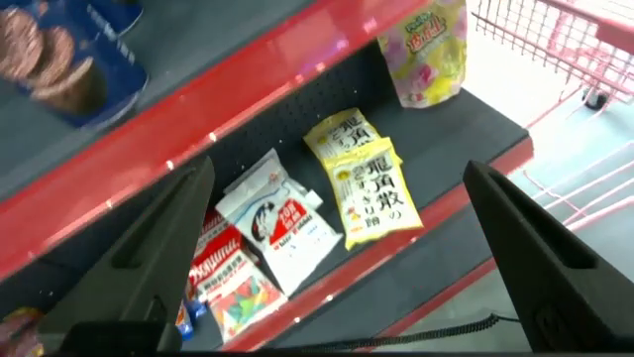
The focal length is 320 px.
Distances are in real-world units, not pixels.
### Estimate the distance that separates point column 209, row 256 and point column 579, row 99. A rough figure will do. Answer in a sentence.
The Euclidean distance from point column 209, row 256 to point column 579, row 99 measures 125 centimetres.

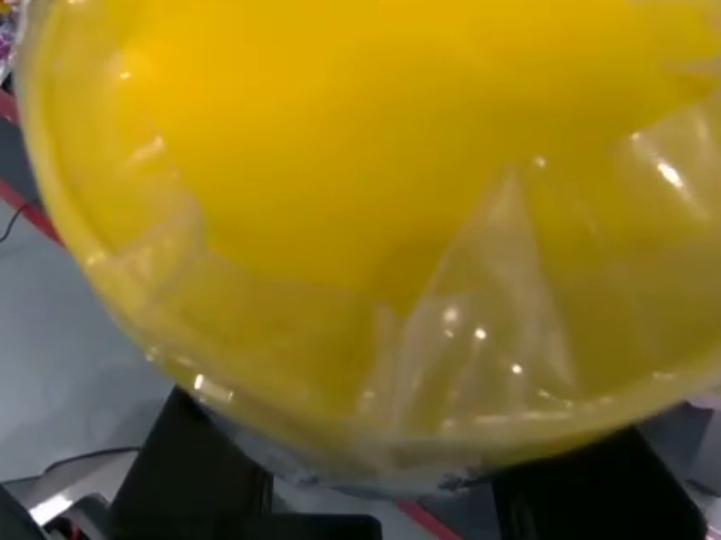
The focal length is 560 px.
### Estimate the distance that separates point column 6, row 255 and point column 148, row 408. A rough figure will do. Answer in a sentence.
The Euclidean distance from point column 6, row 255 to point column 148, row 408 measures 56 centimetres.

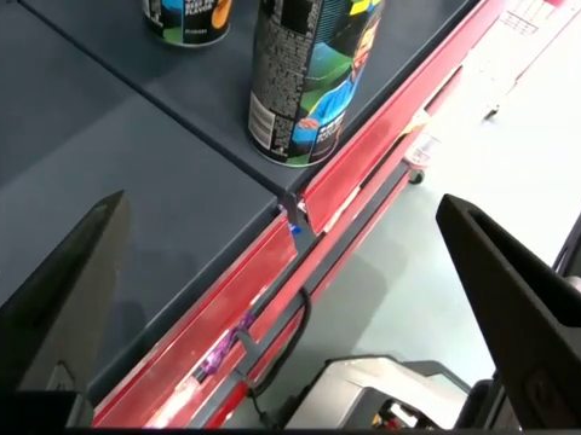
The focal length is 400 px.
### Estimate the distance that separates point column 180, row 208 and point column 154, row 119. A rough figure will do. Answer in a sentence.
The Euclidean distance from point column 180, row 208 to point column 154, row 119 measures 8 centimetres.

